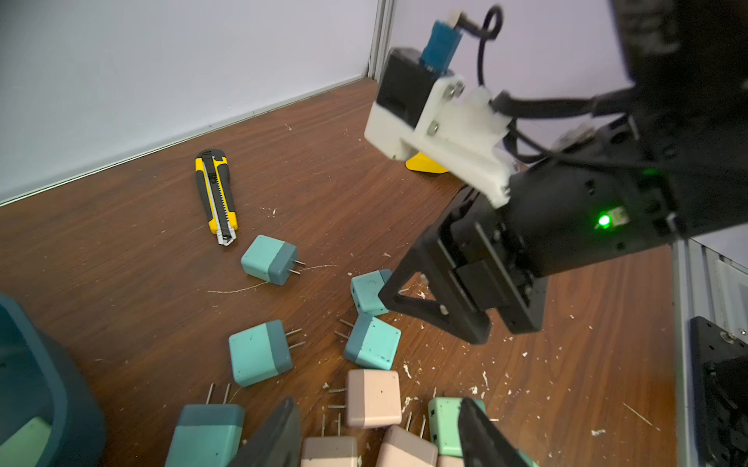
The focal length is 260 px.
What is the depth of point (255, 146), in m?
0.422
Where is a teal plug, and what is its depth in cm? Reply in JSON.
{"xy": [206, 436], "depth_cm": 18.6}
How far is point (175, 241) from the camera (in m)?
0.300
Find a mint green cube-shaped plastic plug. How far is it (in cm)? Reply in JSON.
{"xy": [375, 337], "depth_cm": 24.6}
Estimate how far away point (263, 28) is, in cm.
42.8
